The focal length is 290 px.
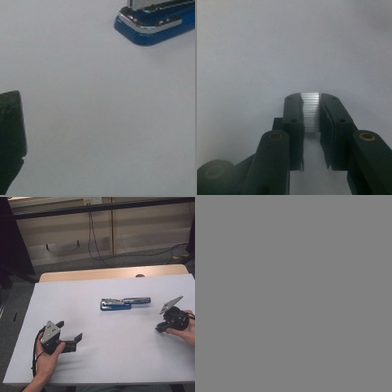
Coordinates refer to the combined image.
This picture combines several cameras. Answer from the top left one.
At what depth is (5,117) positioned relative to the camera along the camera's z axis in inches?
3.20

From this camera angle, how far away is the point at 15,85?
23.5cm

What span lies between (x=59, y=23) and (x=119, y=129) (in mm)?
161

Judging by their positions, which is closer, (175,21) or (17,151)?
(17,151)

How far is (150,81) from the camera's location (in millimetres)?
227

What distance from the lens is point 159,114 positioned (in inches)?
7.87

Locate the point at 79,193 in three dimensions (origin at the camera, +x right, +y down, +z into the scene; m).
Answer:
(-0.010, 0.052, 0.162)

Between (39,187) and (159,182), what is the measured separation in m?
0.067

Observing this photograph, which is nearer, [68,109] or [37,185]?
[37,185]

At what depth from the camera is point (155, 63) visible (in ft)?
0.802

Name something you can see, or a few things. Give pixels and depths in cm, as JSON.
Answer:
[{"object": "stapler", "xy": [185, 7], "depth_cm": 28.2}]

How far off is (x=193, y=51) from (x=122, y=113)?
0.101 m

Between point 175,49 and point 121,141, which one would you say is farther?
point 175,49

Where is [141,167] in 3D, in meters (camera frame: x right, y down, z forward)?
(0.026, 0.041, 0.170)

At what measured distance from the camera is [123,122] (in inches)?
7.76

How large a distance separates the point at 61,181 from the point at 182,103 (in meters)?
0.099

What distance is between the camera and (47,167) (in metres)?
0.176

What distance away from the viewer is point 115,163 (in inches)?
6.83
